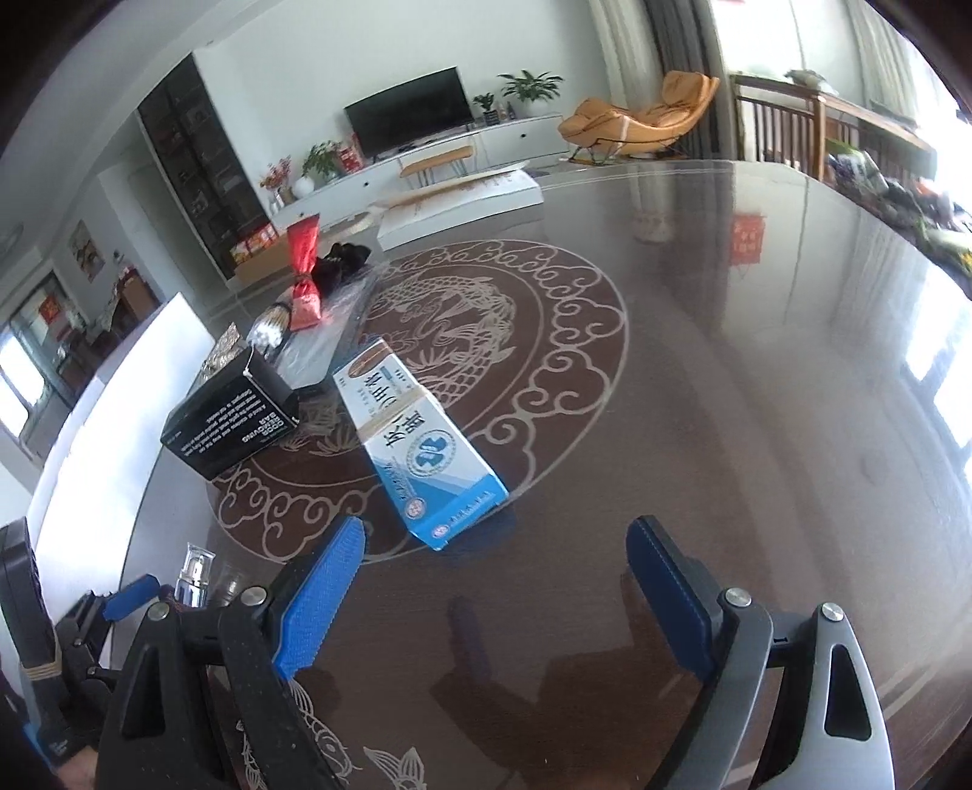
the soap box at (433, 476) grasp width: 4.2 centimeters
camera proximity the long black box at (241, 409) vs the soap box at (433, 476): the soap box
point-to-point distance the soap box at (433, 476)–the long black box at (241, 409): 15.7 centimeters
